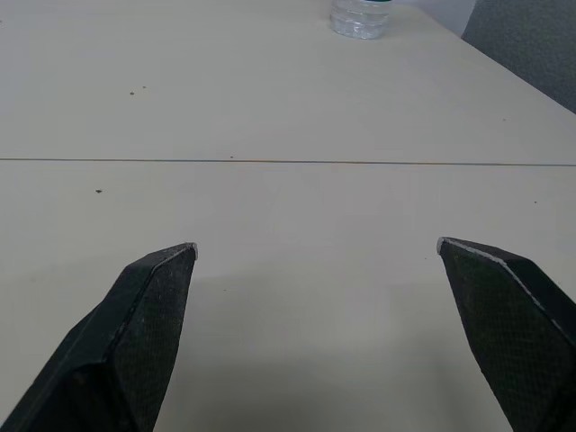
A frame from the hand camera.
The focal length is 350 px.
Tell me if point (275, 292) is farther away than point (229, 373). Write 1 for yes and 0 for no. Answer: 1
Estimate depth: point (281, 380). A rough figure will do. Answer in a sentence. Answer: I'd estimate 10 centimeters.
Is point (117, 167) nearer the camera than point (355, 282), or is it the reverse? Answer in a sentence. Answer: Point (355, 282) is closer to the camera.
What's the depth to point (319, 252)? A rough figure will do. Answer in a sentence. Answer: It's 15 centimeters away.
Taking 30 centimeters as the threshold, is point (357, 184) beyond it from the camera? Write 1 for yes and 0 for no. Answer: 0
